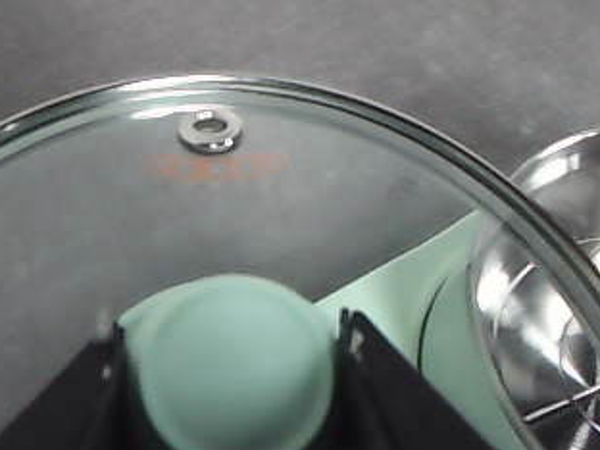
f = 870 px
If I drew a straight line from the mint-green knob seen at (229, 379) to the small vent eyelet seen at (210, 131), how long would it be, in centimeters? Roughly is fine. 8 centimeters
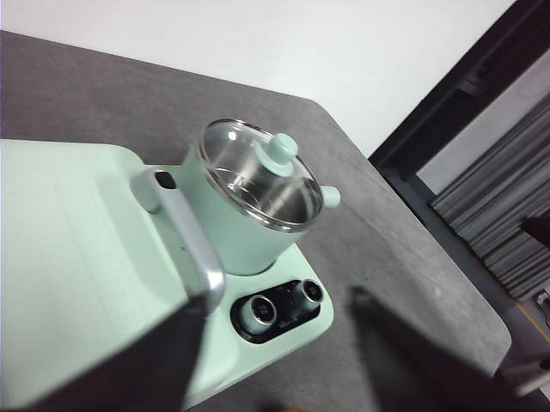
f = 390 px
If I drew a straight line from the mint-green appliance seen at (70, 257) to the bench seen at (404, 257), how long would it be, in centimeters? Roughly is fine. 66 centimeters
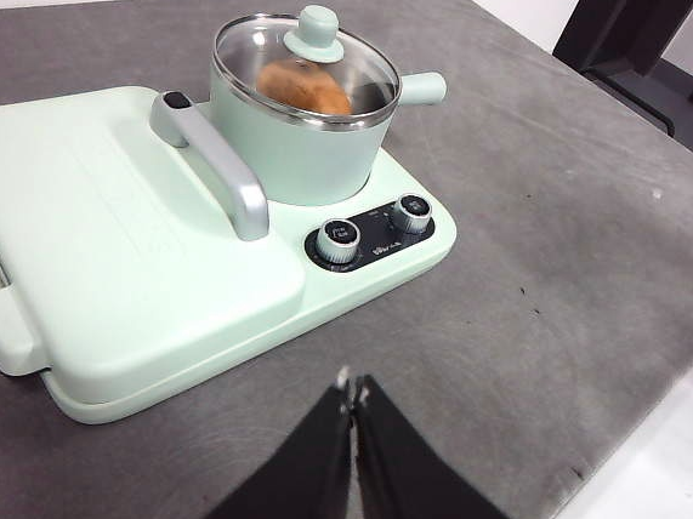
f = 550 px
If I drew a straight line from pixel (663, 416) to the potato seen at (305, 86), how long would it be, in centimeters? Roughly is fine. 42 centimeters
